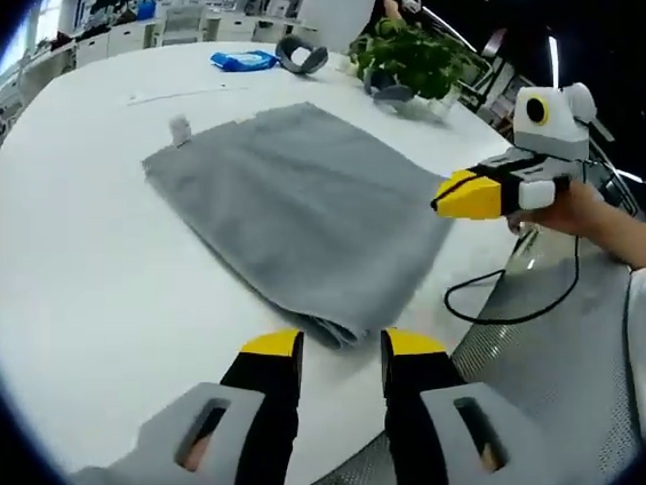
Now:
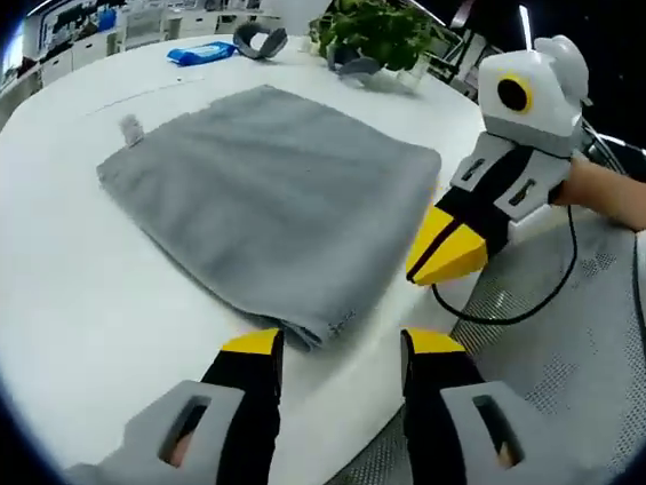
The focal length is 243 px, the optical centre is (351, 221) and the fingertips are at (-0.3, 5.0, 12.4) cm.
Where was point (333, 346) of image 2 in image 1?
[364, 345]
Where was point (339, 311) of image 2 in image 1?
[370, 316]
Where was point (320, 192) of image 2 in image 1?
[355, 212]
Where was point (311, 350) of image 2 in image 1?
[341, 348]
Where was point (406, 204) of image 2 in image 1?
[431, 231]
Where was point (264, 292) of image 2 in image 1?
[303, 294]
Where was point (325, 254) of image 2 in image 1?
[357, 268]
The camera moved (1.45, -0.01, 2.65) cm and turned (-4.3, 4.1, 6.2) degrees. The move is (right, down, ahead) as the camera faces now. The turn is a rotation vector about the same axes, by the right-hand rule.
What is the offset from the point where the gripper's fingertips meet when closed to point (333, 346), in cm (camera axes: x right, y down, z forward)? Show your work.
In image 1: (364, 345)
Lens distortion: too large to triangulate
Estimated depth ≈ 15.6 cm
Right of the camera ≈ -1.3 cm
Down from the camera ≈ 8.8 cm
From the fingertips = (right, down, depth) − fingertips = (-1.3, 8.8, 15.6) − (-0.3, 5.0, 12.4) = (-1.0, 3.8, 3.2) cm
Between the fingers? no
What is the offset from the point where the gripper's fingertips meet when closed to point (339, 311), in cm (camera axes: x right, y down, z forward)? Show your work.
In image 1: (370, 316)
Lens distortion: too large to triangulate
Estimated depth ≈ 16.9 cm
Right of the camera ≈ -0.9 cm
Down from the camera ≈ 6.6 cm
From the fingertips = (right, down, depth) − fingertips = (-0.9, 6.6, 16.9) − (-0.3, 5.0, 12.4) = (-0.6, 1.6, 4.5) cm
Between the fingers? no
